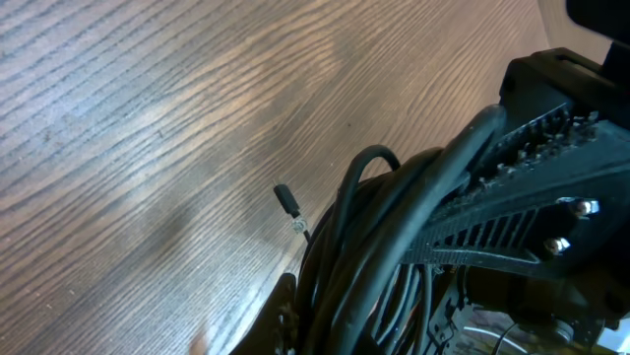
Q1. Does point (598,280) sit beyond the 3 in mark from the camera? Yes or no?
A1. Yes.

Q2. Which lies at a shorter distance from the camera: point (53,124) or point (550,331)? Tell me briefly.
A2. point (53,124)

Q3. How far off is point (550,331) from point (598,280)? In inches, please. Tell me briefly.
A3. Estimated: 9.8 in.

